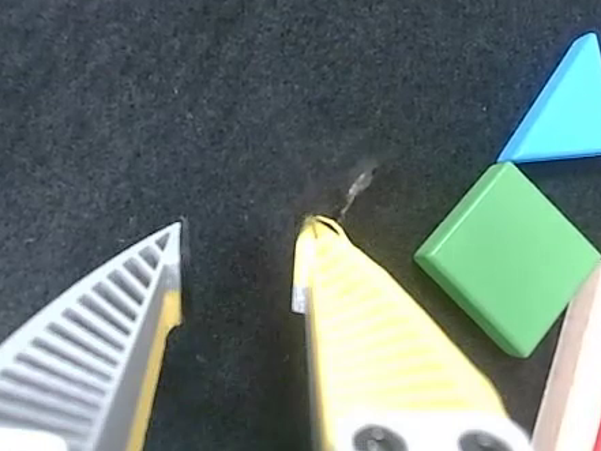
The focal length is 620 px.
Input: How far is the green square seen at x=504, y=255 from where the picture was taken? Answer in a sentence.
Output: Looking through the camera, the green square seen at x=504, y=255 is about 15.1 cm away.
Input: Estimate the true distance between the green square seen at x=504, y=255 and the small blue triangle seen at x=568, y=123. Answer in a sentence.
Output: The straight-line distance between the green square seen at x=504, y=255 and the small blue triangle seen at x=568, y=123 is 4.0 cm.
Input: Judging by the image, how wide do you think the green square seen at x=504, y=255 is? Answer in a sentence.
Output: Measured across, the green square seen at x=504, y=255 comes to 3.5 cm.
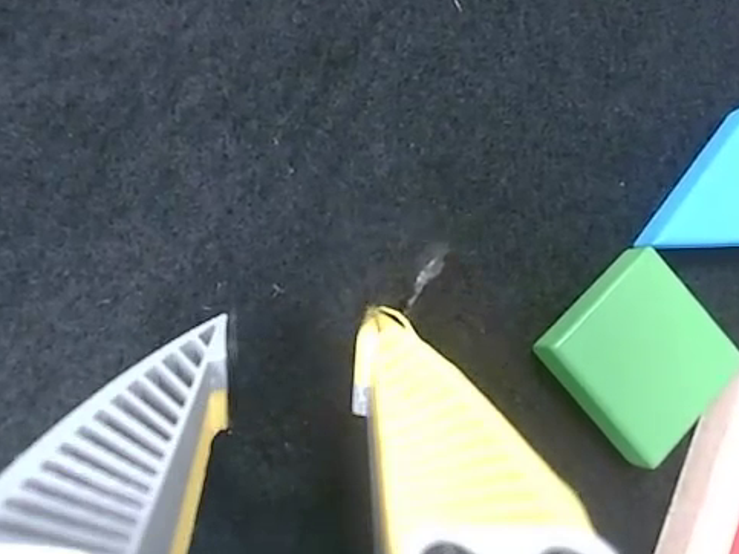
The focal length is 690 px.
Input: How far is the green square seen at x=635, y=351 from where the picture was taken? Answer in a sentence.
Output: Looking through the camera, the green square seen at x=635, y=351 is about 15.0 cm away.
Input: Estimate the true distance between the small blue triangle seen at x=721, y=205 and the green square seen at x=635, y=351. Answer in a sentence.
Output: The straight-line distance between the small blue triangle seen at x=721, y=205 and the green square seen at x=635, y=351 is 4.1 cm.
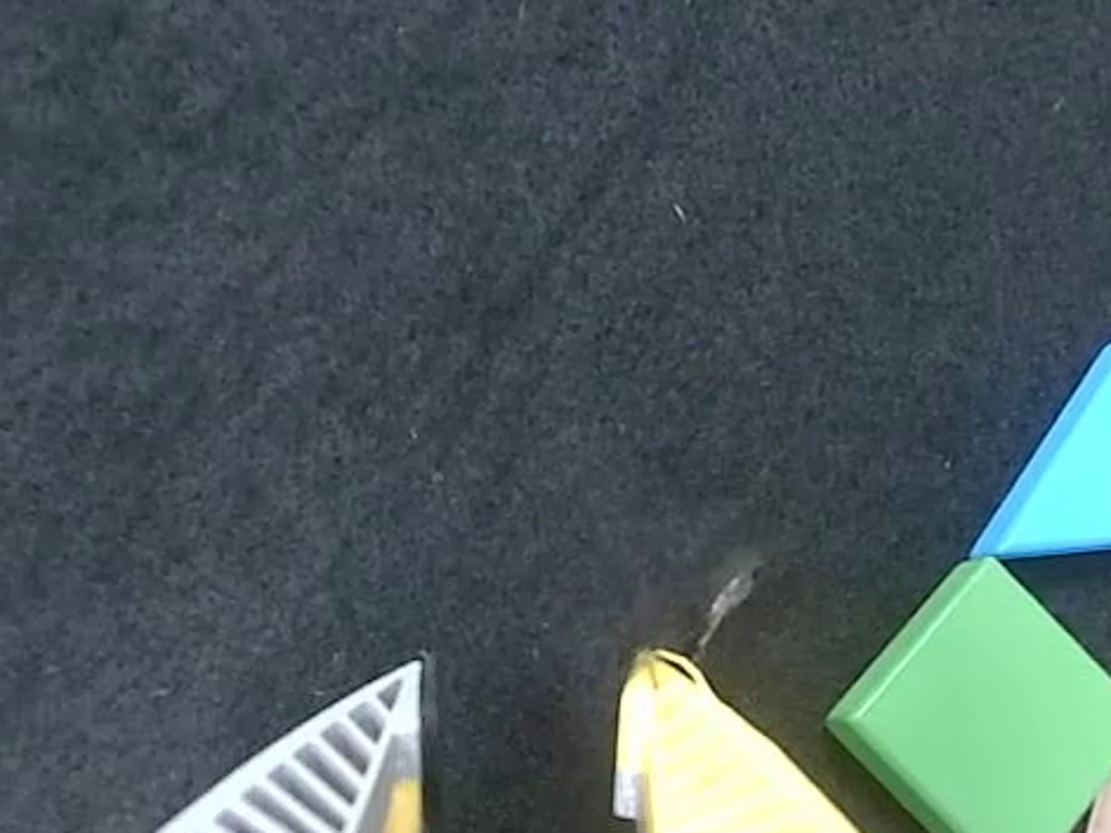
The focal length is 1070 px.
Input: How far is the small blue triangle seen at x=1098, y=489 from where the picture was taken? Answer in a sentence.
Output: Looking through the camera, the small blue triangle seen at x=1098, y=489 is about 16.2 cm away.
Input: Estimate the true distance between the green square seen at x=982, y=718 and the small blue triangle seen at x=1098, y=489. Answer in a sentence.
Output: The straight-line distance between the green square seen at x=982, y=718 and the small blue triangle seen at x=1098, y=489 is 4.1 cm.
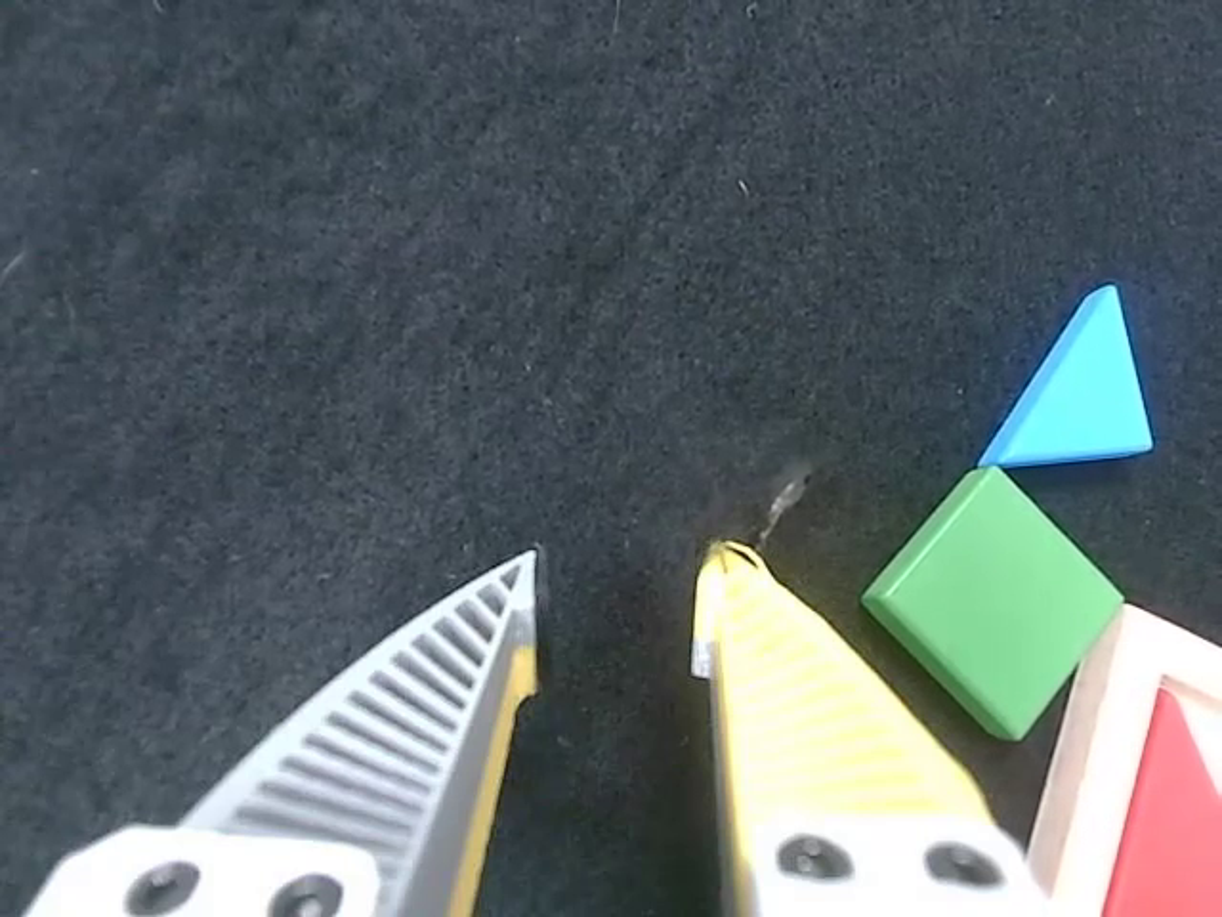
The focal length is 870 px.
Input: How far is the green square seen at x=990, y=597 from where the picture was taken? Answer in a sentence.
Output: Looking through the camera, the green square seen at x=990, y=597 is about 15.2 cm away.
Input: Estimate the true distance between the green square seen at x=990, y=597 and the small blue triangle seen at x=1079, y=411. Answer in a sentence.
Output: The straight-line distance between the green square seen at x=990, y=597 and the small blue triangle seen at x=1079, y=411 is 4.0 cm.
